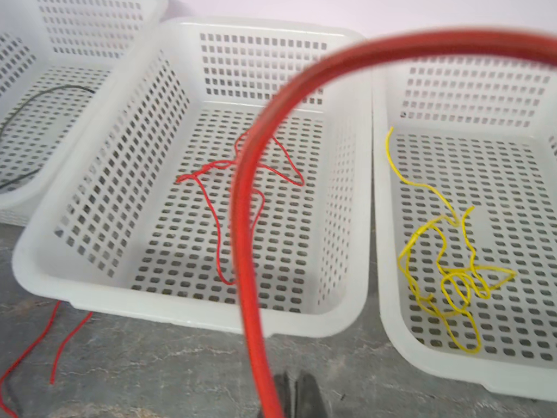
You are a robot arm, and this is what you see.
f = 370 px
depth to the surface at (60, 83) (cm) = 55
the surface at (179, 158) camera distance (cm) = 46
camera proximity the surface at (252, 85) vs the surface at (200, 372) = surface at (200, 372)
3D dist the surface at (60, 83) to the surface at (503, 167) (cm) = 62
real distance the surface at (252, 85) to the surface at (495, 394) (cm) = 41
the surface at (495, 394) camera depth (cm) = 31
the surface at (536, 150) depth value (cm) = 45
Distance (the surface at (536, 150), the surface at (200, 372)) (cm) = 45
